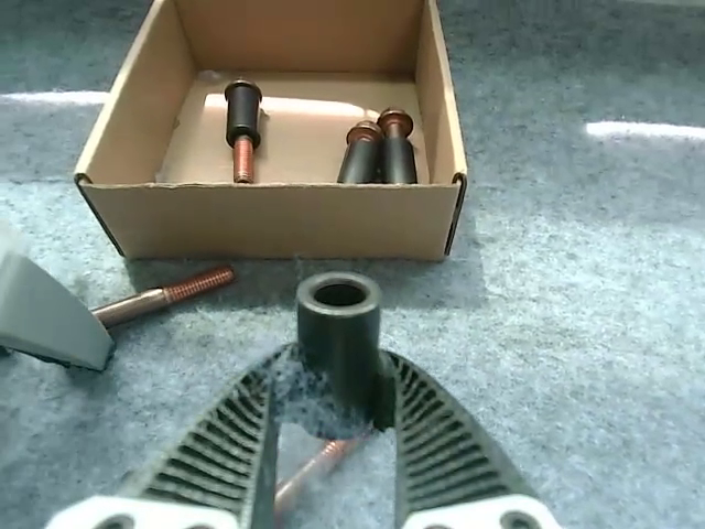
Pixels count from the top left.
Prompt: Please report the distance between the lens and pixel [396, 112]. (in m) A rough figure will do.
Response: 0.26

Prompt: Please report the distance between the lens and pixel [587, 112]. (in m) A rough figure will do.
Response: 0.30

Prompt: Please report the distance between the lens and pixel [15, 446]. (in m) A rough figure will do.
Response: 0.18

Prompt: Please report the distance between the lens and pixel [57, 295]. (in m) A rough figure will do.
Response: 0.16

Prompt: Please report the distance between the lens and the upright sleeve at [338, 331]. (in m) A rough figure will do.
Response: 0.10

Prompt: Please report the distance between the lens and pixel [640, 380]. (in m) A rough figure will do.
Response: 0.20

